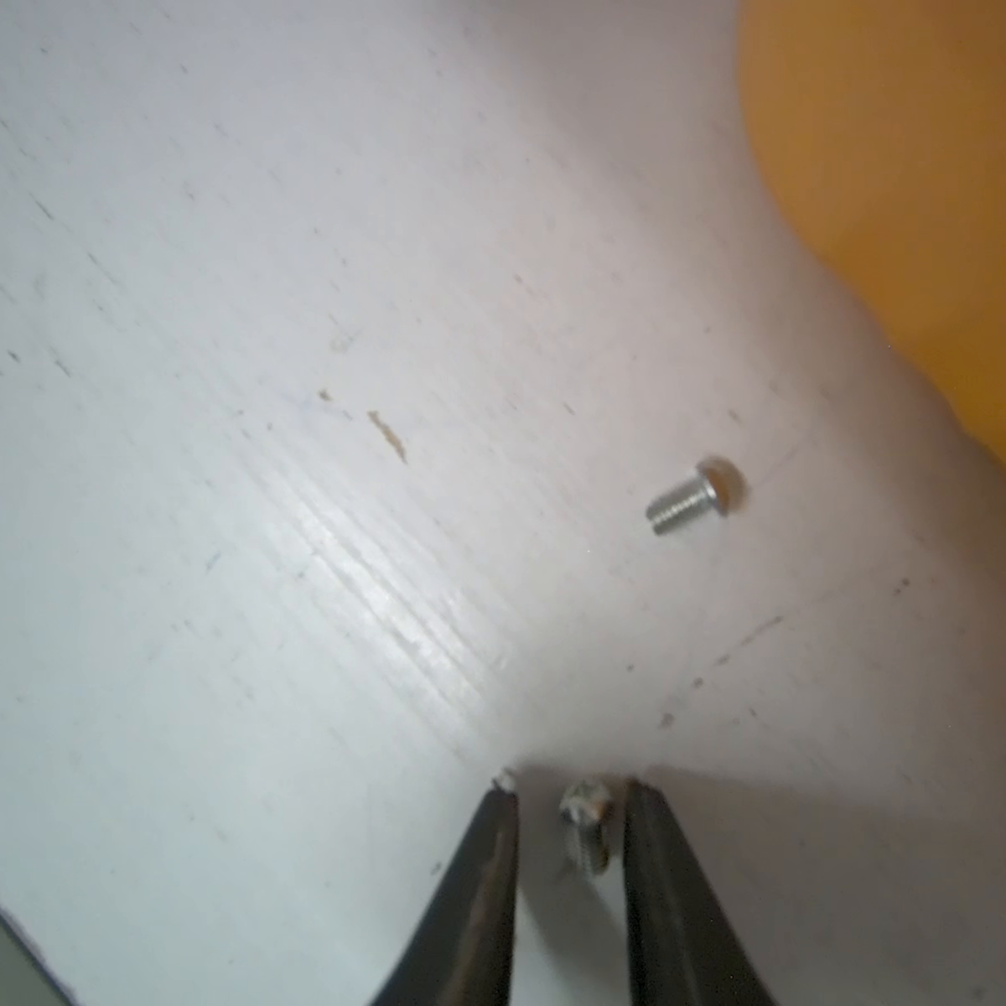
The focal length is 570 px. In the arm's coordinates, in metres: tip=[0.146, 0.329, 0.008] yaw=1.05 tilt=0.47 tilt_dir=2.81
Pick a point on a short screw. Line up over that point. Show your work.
Short screw: at (582, 810)
Going straight down, the gripper lands at: (561, 818)
Error right in the picture ≈ 0.003 m
Error up in the picture ≈ 0.002 m
Picture right, in the arm's axes = (cos(yaw), sin(yaw)) = (cos(1.05), sin(1.05)) = (0.498, 0.867)
Picture up, in the arm's axes = (-sin(yaw), cos(yaw)) = (-0.867, 0.498)
Move = error right × picture right + error up × picture up = 0.003 × (0.498, 0.867) + 0.002 × (-0.867, 0.498) = (0.000, 0.004) m
Goal = tip + move = (0.146, 0.329) + (0.000, 0.004) = (0.146, 0.333) m
Distance to move = √(0.000² + 0.004²) = 0.004 m
Already lined up (within 0.02 m)? 0.004 < 0.02, so yes
